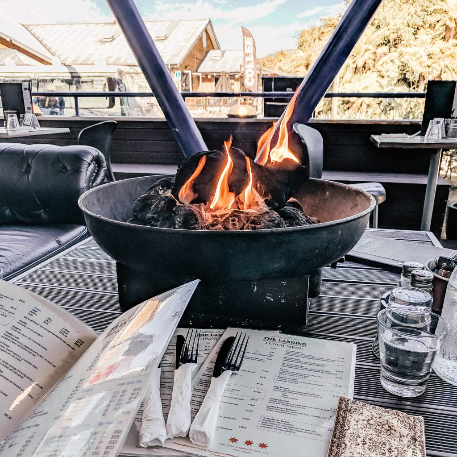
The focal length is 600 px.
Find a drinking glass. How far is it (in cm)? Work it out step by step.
Location: (408, 348)
Endpoints: (401, 396), (415, 308)
Size in pixels = √((415 − 401)² + (396 − 308)²) = 89 px
True size ≈ 9.0 cm
Distance = focal length × true size / size in pixels = 600 × 9.0 / 89 = 60.7 cm
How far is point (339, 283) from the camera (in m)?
0.848
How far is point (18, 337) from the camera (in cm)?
58.7
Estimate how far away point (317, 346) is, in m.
0.667
